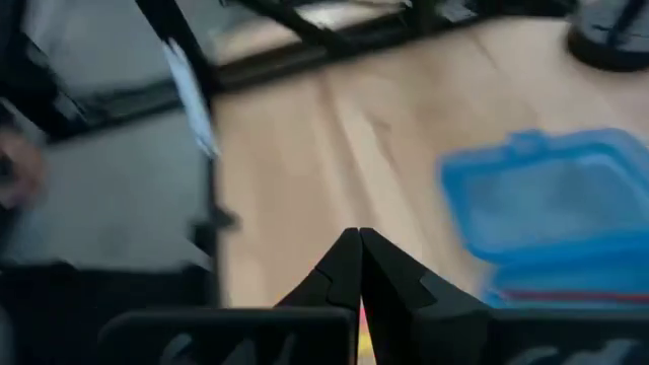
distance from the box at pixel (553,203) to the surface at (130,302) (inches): 18.9
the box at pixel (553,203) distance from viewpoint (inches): 13.7
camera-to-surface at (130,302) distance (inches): 14.7
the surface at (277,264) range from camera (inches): 14.2
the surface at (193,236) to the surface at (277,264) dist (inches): 4.5
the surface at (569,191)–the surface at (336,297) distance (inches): 15.4
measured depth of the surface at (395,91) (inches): 18.4
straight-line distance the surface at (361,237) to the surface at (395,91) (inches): 16.1
